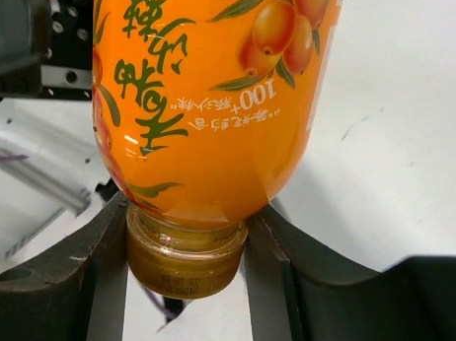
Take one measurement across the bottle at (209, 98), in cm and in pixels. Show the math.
Actual span ≈ 5.6 cm
Opposite edges: (93, 95), (316, 101)
Span in the image = √((316 - 93)² + (101 - 95)²) = 223 px
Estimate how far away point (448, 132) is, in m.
0.403
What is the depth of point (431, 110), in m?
0.430
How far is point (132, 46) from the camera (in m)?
0.083
